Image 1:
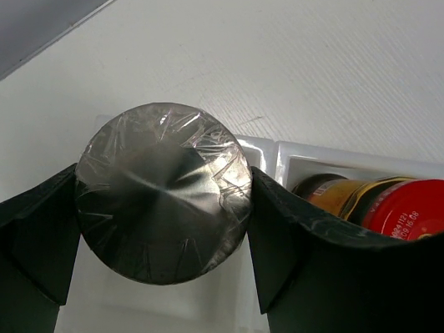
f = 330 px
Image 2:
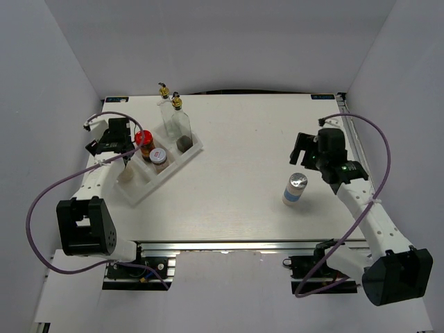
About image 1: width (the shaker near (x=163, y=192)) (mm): 65
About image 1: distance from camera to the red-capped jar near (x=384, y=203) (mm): 152
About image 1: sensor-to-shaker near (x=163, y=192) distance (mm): 118
